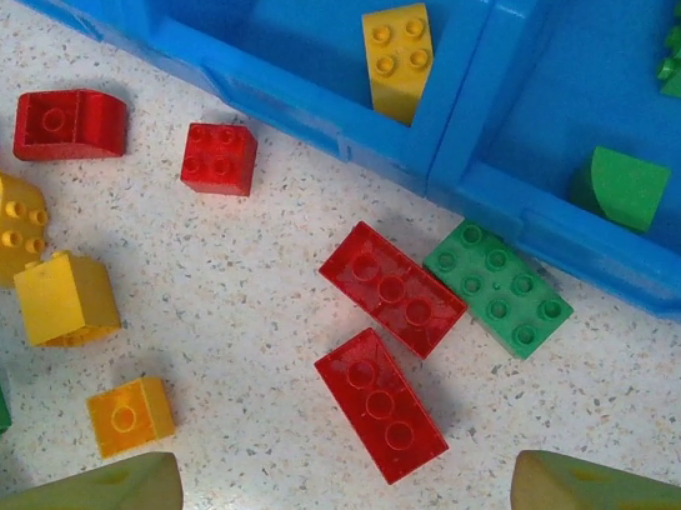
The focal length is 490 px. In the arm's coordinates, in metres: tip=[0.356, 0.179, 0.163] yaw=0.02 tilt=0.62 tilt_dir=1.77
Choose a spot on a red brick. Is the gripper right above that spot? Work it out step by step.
Red brick: pixel (380, 403)
Going straight down, the gripper lands at: (381, 414)
Error right in the picture ≈ -0.001 m
Error up in the picture ≈ 0.005 m
Picture right, in the arm's axes = (cos(yaw), sin(yaw)) = (cos(0.02), sin(0.02)) = (1.000, 0.020)
Picture up, in the arm's axes = (-sin(yaw), cos(yaw)) = (-0.020, 1.000)
Move = error right * picture right + error up * picture up = -0.001 * (1.000, 0.020) + 0.005 * (-0.020, 1.000) = (-0.001, 0.005) m
Target = tip + move = (0.356, 0.179) + (-0.001, 0.005) = (0.355, 0.184) m
Length of the move = sqrt((-0.001)^2 + 0.005^2) = 0.005 m
Lined up (within 0.02 m)? 0.005 < 0.02, so yes
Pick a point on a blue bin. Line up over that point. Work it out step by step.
Blue bin: pixel (311, 109)
Going straight down, the gripper lands at: (381, 414)
Error right in the picture ≈ -0.024 m
Error up in the picture ≈ 0.128 m
Picture right, in the arm's axes = (cos(yaw), sin(yaw)) = (cos(0.02), sin(0.02)) = (1.000, 0.020)
Picture up, in the arm's axes = (-sin(yaw), cos(yaw)) = (-0.020, 1.000)
Move = error right * picture right + error up * picture up = -0.024 * (1.000, 0.020) + 0.128 * (-0.020, 1.000) = (-0.027, 0.128) m
Target = tip + move = (0.356, 0.179) + (-0.027, 0.128) = (0.329, 0.307) m
Length of the move = sqrt((-0.027)^2 + 0.128^2) = 0.131 m
Already lined up (within 0.02 m)? 0.131 >= 0.02, so no
